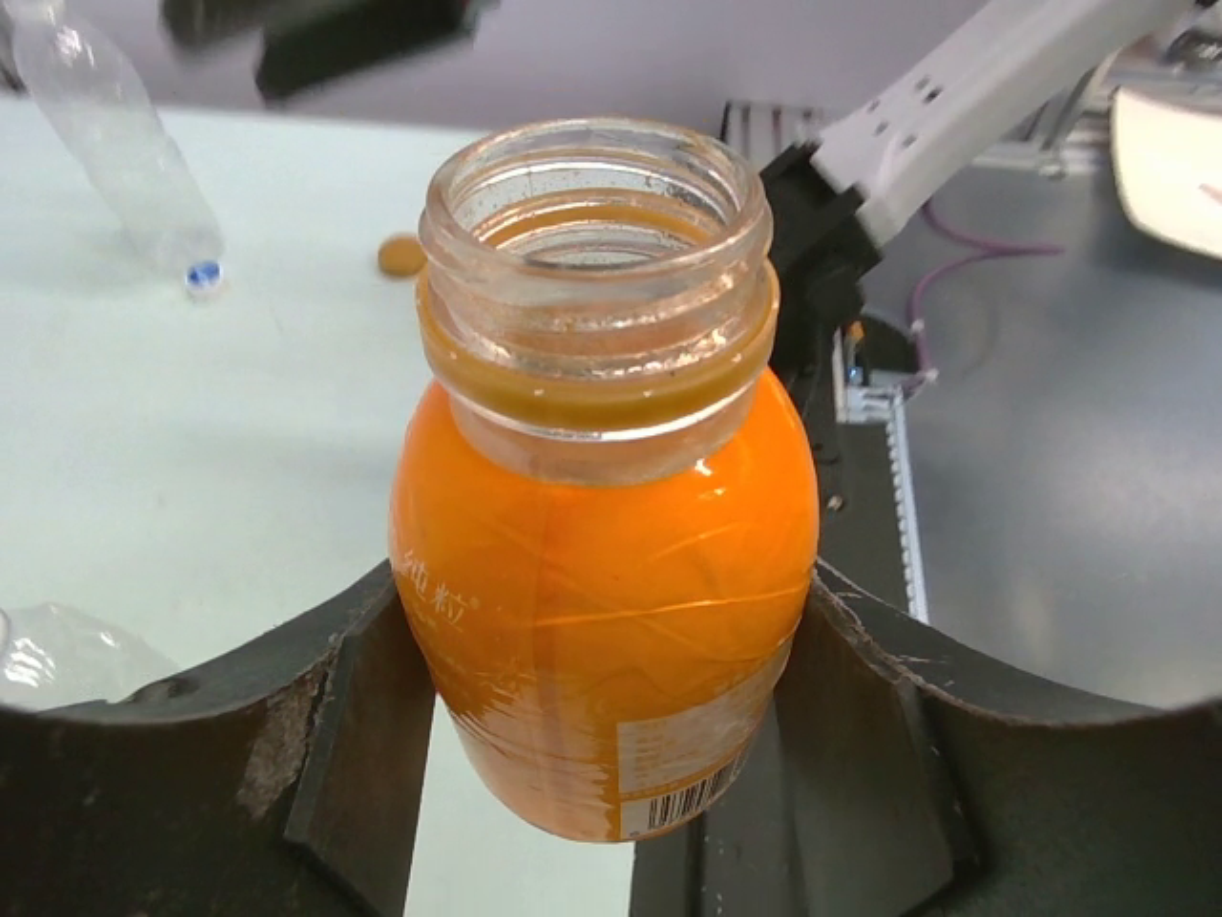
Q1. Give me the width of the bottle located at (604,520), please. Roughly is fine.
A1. 6 cm

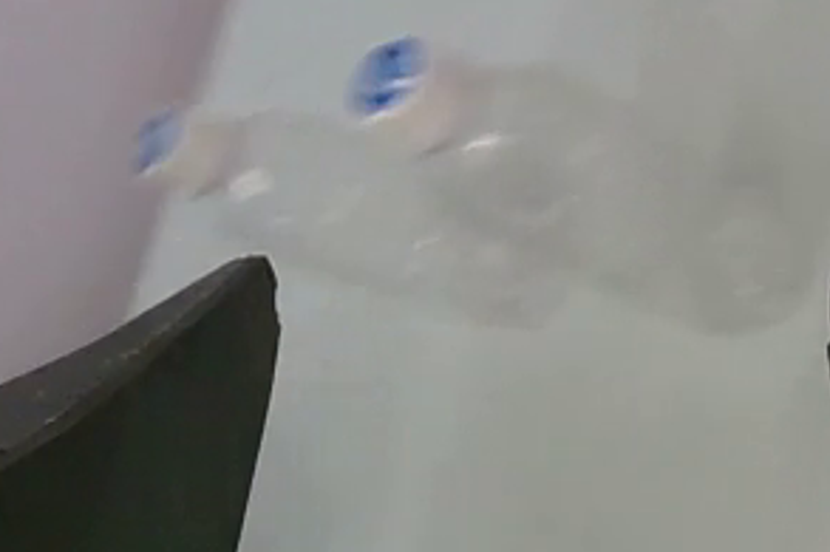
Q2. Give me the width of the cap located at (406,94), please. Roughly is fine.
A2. 3 cm

